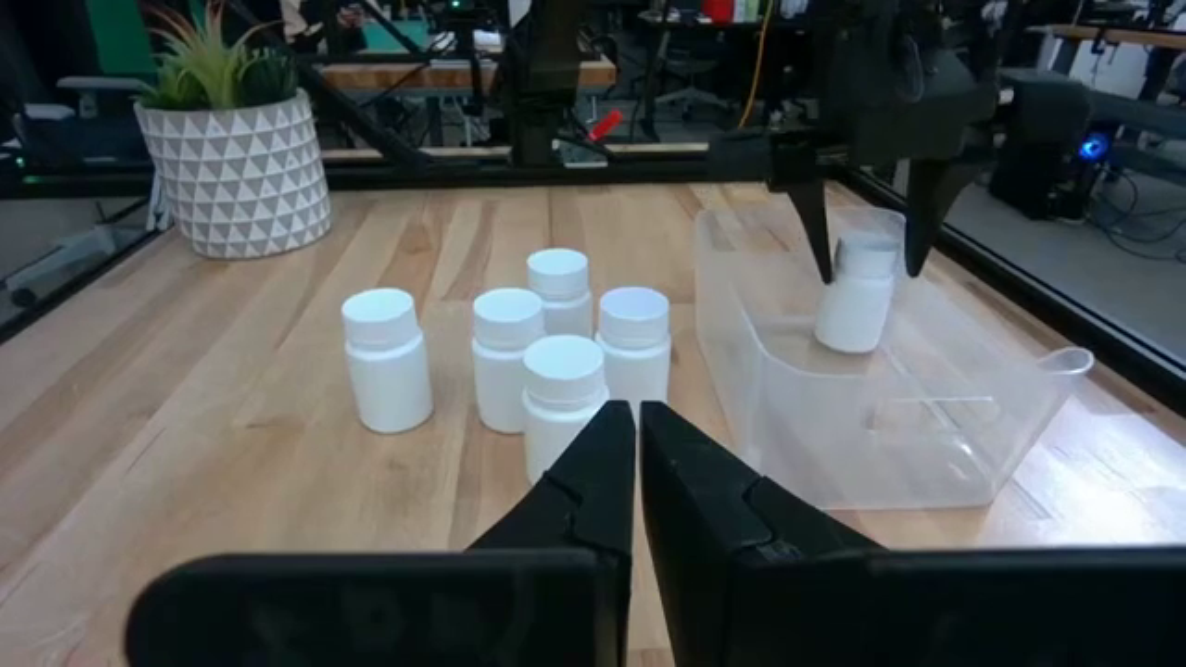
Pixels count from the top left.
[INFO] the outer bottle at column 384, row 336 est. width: 38 millimeters.
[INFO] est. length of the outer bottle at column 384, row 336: 77 millimeters.
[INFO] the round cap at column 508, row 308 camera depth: 304 millimeters.
